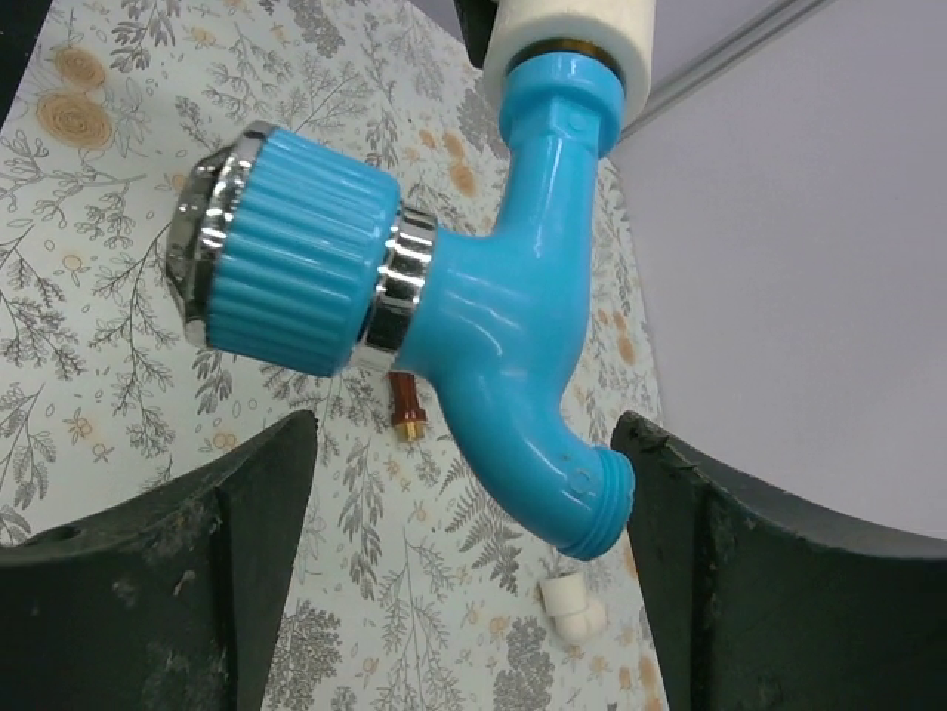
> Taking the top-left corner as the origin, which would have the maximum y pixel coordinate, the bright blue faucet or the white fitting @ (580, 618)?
The white fitting.
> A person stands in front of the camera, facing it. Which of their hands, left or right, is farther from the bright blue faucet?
Left.
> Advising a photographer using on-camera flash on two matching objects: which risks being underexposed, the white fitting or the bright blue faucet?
The white fitting.
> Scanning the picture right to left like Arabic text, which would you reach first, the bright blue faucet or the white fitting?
The white fitting.
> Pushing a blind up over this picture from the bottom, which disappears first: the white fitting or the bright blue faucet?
The white fitting.
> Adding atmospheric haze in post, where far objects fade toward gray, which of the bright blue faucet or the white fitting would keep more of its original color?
The bright blue faucet.
